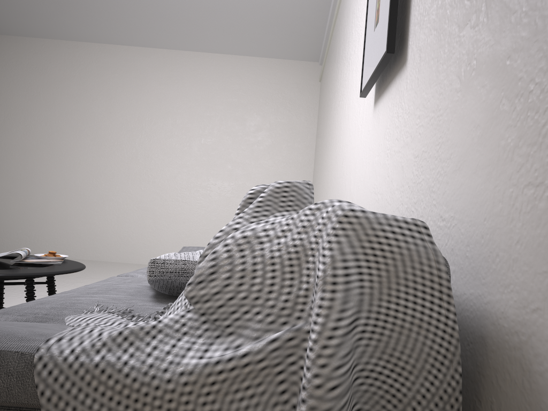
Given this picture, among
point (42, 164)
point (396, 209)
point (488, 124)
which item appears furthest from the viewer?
point (42, 164)

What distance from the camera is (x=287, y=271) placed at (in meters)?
0.82

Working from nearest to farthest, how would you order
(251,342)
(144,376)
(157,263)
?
1. (144,376)
2. (251,342)
3. (157,263)

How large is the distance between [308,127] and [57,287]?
409 cm

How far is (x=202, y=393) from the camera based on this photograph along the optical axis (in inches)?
28.2

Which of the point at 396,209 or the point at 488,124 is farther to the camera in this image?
the point at 396,209

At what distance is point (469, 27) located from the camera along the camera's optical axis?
3.42ft

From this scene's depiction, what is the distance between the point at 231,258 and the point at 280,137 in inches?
248

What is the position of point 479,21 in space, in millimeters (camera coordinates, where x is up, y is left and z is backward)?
(383, -388, -986)

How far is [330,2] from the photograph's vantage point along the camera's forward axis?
5215mm

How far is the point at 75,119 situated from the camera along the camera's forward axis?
7012mm

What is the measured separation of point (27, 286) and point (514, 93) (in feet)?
6.84

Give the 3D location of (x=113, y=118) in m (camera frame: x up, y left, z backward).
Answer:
(1.30, 2.65, -7.02)

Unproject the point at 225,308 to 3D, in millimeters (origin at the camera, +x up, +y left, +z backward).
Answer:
(-180, 119, -833)

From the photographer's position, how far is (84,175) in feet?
22.9

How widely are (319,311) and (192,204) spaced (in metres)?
6.47

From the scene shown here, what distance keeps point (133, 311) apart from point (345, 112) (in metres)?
2.40

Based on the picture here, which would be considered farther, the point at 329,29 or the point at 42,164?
the point at 42,164

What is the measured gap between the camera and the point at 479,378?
849 millimetres

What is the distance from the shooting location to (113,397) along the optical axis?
72 cm

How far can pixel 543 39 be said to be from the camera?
721 mm

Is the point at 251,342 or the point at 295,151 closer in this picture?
the point at 251,342

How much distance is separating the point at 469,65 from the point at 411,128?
45 centimetres
